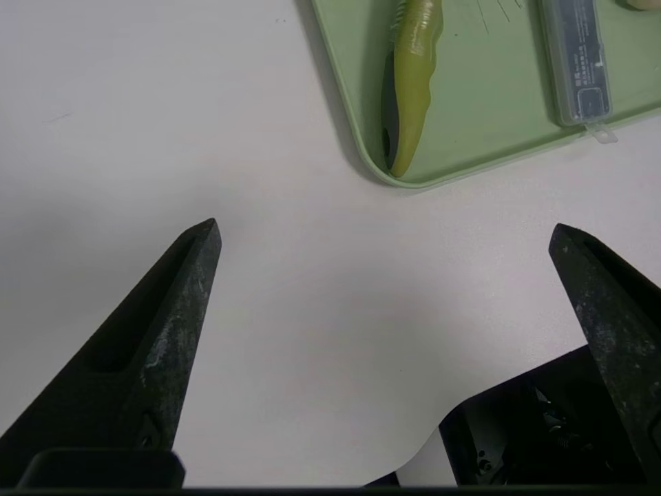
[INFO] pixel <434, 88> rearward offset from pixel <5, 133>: 41 mm
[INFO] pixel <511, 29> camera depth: 288 mm
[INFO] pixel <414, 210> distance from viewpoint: 281 mm
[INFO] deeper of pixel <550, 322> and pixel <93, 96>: pixel <550, 322>
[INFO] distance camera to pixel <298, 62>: 265 mm
